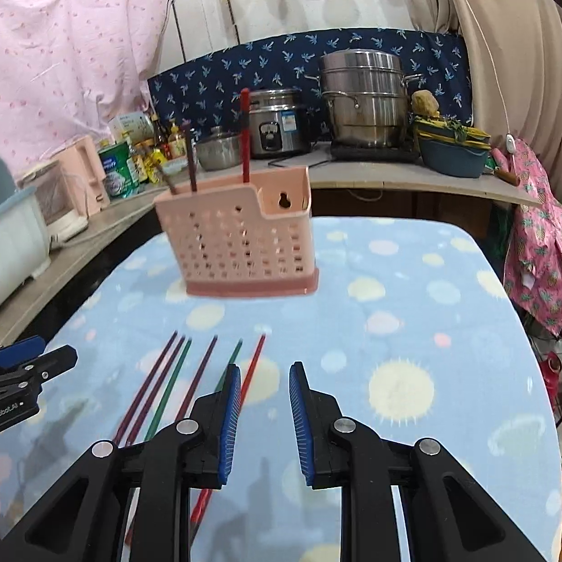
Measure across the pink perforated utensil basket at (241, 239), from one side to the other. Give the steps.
Actual size: about 16.1 cm
Edge pixels: (230, 175), (242, 297)
Size in the image = sqrt((242 - 230)^2 + (297 - 175)^2) = 123 px
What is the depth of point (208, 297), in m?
0.383
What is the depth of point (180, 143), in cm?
101.4
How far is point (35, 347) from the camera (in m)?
0.198
